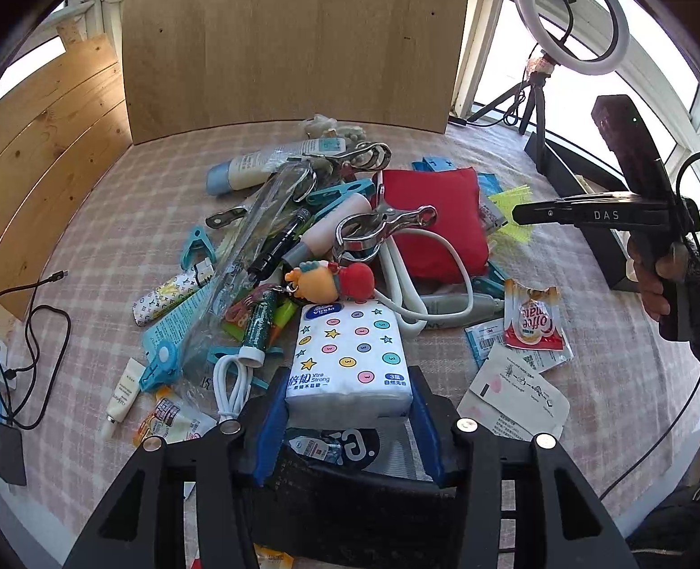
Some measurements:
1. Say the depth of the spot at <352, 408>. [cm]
Somewhere near 9.7 centimetres.
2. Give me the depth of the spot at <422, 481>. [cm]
11.0 centimetres from the camera.
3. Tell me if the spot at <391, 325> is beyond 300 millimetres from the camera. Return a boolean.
false
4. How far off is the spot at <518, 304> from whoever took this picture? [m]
It's roughly 0.195 metres from the lens.
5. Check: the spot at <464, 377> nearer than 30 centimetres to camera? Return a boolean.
true
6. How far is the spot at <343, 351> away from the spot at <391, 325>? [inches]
Close to 1.2 inches.
